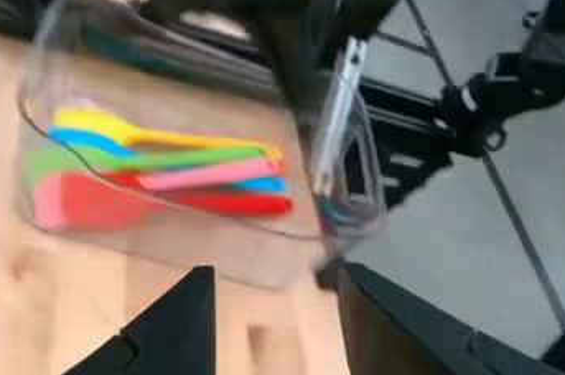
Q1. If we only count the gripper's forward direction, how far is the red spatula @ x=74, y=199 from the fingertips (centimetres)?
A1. 24.6 centimetres.

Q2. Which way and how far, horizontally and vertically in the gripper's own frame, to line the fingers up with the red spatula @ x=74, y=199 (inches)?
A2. Left 4.5 inches, down 3.0 inches.

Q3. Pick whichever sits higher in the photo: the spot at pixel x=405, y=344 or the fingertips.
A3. The fingertips.

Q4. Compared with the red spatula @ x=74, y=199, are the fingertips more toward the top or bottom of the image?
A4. Bottom.

